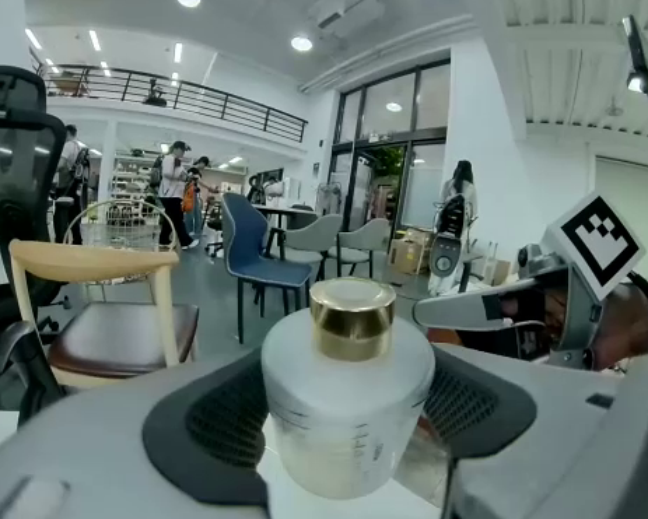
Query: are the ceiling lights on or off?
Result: The ceiling lights are on.
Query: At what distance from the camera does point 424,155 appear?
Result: 3.80 meters
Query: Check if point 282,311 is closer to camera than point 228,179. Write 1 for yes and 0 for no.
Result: 1
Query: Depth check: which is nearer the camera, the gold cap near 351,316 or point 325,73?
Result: the gold cap near 351,316
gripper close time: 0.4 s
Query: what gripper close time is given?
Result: The gripper close time is 0.4 s.
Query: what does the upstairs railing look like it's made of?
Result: dark metal
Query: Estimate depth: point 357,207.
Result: 5.28 meters
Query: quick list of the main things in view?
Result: bottle, chairs, people, black-and-white marker
